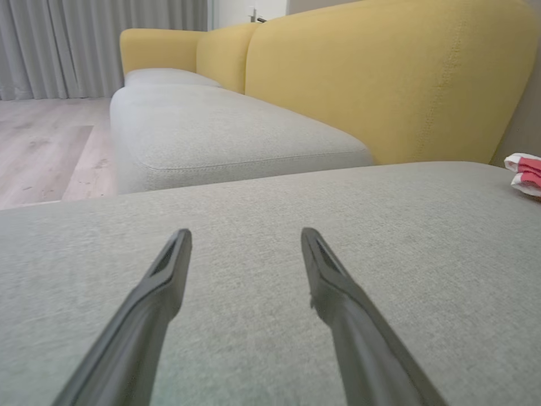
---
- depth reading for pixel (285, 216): 24 centimetres
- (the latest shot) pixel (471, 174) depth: 44 centimetres
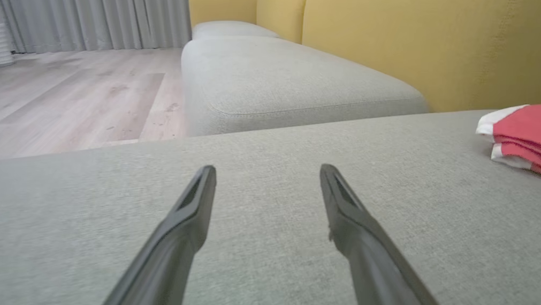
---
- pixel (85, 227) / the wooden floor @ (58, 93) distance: 194 centimetres
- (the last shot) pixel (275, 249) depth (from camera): 16 centimetres
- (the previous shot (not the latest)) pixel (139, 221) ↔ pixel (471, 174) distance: 47 centimetres
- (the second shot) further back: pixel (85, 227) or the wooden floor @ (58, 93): the wooden floor @ (58, 93)
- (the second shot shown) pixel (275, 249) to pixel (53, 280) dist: 13 centimetres
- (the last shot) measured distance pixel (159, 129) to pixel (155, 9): 255 centimetres
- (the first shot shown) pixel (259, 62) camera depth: 131 centimetres
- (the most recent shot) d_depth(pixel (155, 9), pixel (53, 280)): 287 centimetres
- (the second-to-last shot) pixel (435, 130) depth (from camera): 63 centimetres
